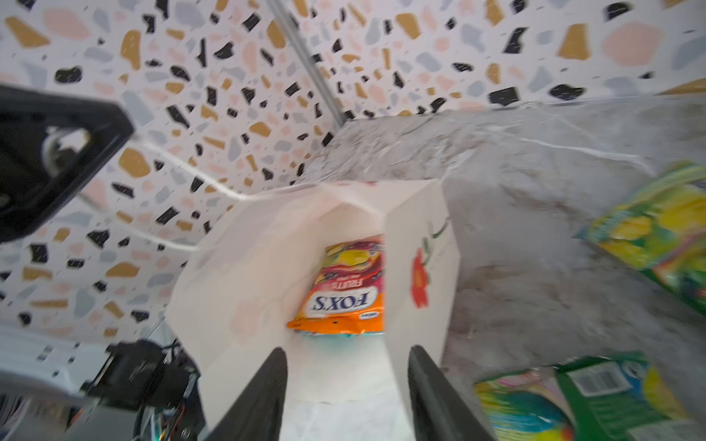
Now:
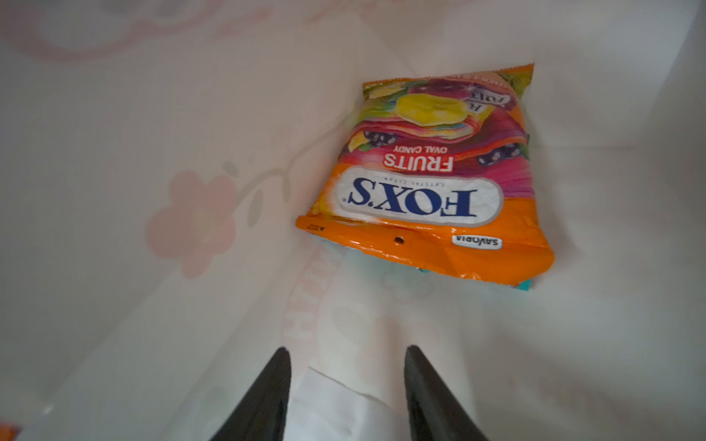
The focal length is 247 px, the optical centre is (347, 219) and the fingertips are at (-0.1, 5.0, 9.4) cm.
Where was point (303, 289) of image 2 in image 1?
[291, 362]
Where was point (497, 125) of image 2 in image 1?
[381, 260]
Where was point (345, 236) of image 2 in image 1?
[310, 326]
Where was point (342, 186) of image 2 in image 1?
[310, 302]
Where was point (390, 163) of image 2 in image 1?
[334, 286]
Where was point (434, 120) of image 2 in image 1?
[355, 262]
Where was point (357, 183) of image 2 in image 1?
[318, 299]
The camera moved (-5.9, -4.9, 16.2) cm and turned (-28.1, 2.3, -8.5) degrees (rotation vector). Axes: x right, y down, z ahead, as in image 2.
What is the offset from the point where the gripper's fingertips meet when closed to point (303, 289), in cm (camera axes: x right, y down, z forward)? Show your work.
Same point in image 1: (291, 362)
Lens distortion: small, but non-square pixels can throw off triangulation
Depth by eye ≈ 15.4 cm
Right of the camera ≈ -2.8 cm
Down from the camera ≈ 4.1 cm
Offset = (right, down, depth) − fingertips = (-2.8, 4.1, 15.4) − (-0.1, 5.0, 9.4) = (-2.7, -0.9, 6.0) cm
Between the fingers? no
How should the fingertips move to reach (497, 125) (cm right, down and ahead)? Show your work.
Same point in image 1: (381, 260)
Lens distortion: small
With the camera's turn undone = (381, 260) rotated by (28.1, -2.3, 8.5) degrees = (375, 140)
Parallax in x = 375 − 497 = -122 px
Pixels from centre = 375 − 347 = 28 px
Depth = (focal length × move right − pixels from centre × move ahead) ÷ parallax = (247 × (-5.9) − 28 × 16.2) ÷ (-122) = (-1457.3 − 453.6) ÷ (-122) = -1910.9 ÷ (-122) = 15.7 cm
Right of the camera ≈ 9.6 cm
Down from the camera ≈ -5.6 cm
Offset = (right, down, depth) − fingertips = (9.6, -5.6, 15.7) − (-0.1, 5.0, 9.4) = (9.7, -10.6, 6.3) cm
Between the fingers? no
